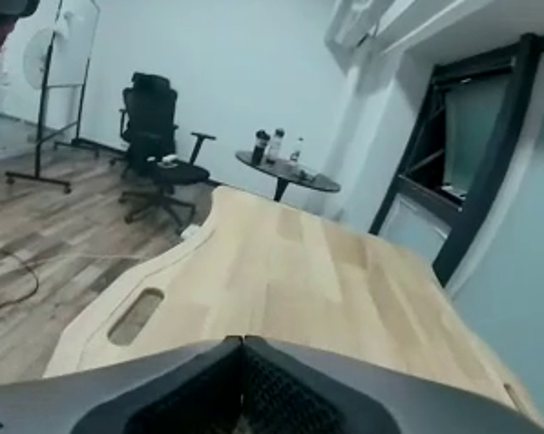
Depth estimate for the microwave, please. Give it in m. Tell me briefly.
No microwave in view, so I can't say.
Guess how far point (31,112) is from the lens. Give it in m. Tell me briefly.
Maybe 2.7 m.
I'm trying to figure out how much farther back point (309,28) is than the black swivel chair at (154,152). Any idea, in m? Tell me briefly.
Point (309,28) is farther by 0.5 m.
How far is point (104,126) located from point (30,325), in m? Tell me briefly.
Roughly 2.9 m.
